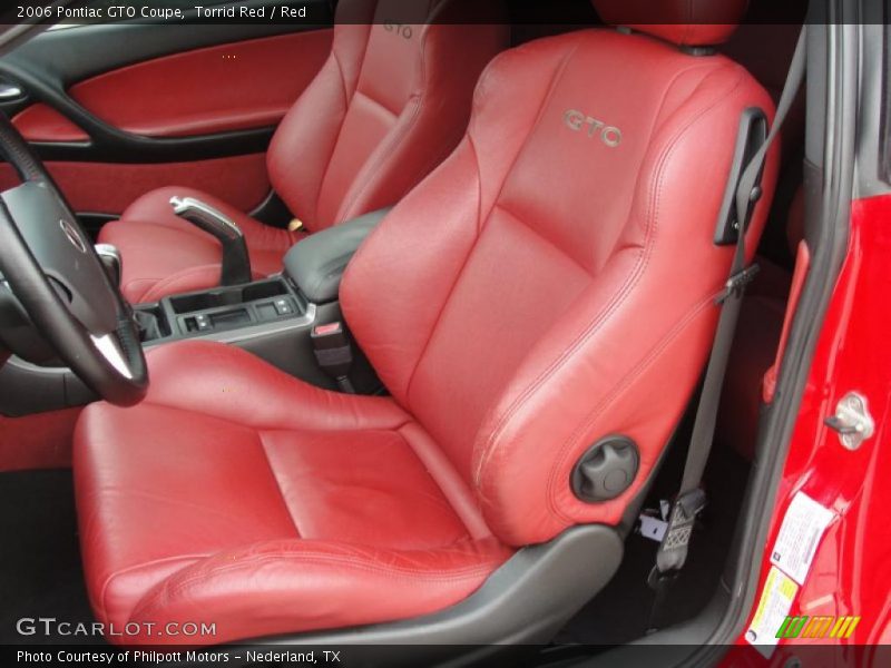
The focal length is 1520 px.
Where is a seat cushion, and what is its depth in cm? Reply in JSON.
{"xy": [268, 506], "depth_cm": 183.9}
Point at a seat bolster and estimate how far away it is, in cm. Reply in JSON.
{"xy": [316, 586], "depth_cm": 163.1}
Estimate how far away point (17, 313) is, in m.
1.547
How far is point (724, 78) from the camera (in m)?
1.652
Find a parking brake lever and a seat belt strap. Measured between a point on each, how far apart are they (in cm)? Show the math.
Parking brake lever: at (222, 233), depth ≈ 235.4 cm
Seat belt strap: at (722, 346), depth ≈ 166.8 cm
Difference in the image plane ≈ 67.0 cm
Depth difference = 235.4 - 166.8 = 68.6 cm
Total distance = sqrt(difference in the image plane^2 + depth difference^2) = sqrt(67.0^2 + 68.6^2) = 95.9 cm
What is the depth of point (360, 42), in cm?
259.8
